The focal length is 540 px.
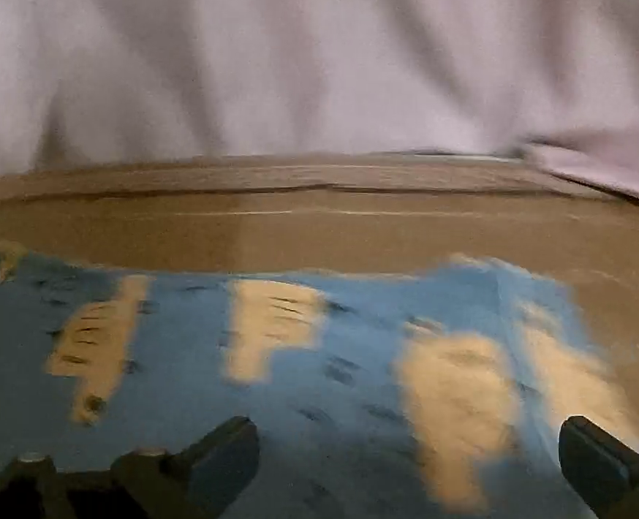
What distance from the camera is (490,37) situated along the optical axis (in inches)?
14.09

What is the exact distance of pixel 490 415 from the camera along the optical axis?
7.90 inches

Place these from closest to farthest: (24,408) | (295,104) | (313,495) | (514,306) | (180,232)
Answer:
(313,495)
(24,408)
(514,306)
(180,232)
(295,104)

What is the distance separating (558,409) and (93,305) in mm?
230

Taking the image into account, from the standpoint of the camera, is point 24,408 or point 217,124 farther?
point 217,124

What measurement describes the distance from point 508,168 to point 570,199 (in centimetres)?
5.3

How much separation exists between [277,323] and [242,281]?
40mm

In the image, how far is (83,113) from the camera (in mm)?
422

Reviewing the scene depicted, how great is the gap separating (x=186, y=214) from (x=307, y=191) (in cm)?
8.5

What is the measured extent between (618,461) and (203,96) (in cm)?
39.0

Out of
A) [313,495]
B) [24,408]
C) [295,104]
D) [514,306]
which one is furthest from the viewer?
[295,104]

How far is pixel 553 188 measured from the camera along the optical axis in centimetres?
37.1

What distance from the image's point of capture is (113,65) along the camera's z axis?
1.299 ft

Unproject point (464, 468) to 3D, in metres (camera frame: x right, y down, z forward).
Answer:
(0.050, 0.075, 0.182)

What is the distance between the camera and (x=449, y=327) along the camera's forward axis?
24.4 cm

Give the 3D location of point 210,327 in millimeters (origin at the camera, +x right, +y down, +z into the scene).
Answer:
(-51, 31, 253)

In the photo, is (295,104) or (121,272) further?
(295,104)

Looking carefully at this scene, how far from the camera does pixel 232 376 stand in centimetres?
22.6

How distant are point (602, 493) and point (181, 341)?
7.65 inches

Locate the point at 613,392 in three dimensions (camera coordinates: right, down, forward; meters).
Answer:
(0.130, 0.059, 0.215)

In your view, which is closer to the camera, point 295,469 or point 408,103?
point 295,469

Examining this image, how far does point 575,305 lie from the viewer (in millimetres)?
268

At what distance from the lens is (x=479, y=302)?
25.7 centimetres
